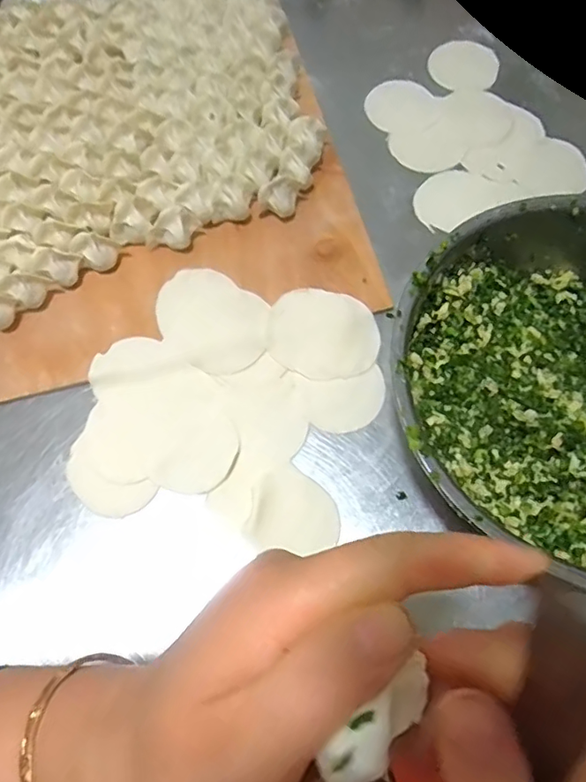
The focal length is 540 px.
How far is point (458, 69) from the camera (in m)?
0.577
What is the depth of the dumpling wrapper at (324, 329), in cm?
45.3
